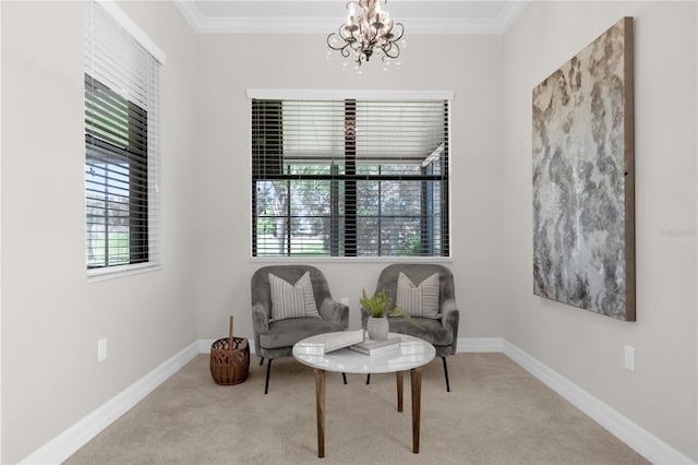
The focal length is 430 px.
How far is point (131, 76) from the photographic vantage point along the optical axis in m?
2.93

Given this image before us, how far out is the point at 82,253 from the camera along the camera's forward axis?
7.59ft

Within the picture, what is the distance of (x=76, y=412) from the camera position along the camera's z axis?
2.25 meters

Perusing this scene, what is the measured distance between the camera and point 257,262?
13.2 feet

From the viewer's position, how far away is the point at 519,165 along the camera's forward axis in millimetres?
3668

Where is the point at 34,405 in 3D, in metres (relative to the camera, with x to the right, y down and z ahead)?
(-1.43, 0.79, 1.95)

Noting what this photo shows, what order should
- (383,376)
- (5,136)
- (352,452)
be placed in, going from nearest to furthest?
(5,136) < (352,452) < (383,376)

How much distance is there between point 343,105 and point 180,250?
200 cm

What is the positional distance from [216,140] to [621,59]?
3.20 meters

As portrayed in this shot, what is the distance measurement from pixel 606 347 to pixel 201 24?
13.5 ft

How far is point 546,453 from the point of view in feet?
7.06

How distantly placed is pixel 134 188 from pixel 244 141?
1257mm

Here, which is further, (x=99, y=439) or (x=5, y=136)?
(x=99, y=439)

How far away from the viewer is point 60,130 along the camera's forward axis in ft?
6.99

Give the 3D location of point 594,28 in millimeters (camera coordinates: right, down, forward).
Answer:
(1501, -1241, 2605)

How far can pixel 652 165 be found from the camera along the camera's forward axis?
2.14m

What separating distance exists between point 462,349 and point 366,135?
2225 mm

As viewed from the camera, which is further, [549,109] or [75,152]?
[549,109]

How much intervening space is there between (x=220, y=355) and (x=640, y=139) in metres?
2.96

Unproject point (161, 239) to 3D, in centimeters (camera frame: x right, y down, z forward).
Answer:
(-144, 5, 329)

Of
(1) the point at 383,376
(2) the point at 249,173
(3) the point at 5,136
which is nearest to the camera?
(3) the point at 5,136

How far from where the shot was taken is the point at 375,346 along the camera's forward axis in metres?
2.30

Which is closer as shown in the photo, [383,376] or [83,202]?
[83,202]
